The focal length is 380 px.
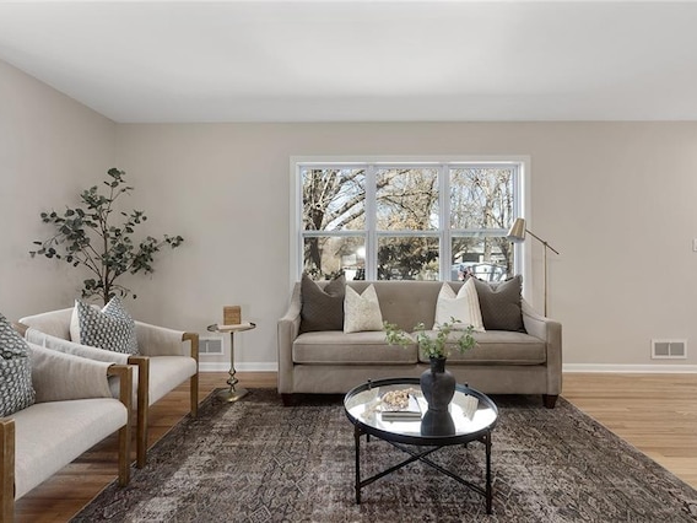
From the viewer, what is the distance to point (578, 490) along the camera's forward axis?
1827 mm

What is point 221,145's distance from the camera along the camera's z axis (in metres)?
3.91

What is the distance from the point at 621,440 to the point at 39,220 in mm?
4357

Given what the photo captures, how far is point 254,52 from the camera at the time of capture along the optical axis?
2.55 meters

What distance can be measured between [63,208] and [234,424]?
2.31m

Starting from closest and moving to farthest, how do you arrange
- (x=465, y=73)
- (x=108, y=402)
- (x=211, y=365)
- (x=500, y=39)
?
1. (x=108, y=402)
2. (x=500, y=39)
3. (x=465, y=73)
4. (x=211, y=365)

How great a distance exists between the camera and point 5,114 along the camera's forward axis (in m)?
2.72

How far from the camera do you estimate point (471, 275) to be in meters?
3.72

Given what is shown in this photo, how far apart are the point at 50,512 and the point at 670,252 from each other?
5041mm

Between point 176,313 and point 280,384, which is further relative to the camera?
point 176,313

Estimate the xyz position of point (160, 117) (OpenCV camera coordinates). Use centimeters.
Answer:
(-183, -140, 378)

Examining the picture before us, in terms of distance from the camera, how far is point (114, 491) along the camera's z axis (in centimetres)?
187

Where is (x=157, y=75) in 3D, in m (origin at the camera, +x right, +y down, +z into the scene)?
(-1.42, -1.39, 2.91)

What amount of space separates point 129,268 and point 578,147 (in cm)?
456

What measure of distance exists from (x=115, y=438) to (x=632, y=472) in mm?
3007

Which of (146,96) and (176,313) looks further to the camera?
(176,313)

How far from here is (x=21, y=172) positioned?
2.84 meters

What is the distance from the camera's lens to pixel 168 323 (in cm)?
391

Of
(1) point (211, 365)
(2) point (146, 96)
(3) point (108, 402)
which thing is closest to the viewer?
(3) point (108, 402)

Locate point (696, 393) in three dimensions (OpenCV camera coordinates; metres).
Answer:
(2.90, 1.10, 3.10)

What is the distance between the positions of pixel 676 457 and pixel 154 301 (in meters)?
4.28

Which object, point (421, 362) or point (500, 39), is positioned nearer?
point (500, 39)

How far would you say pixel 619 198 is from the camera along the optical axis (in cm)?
372
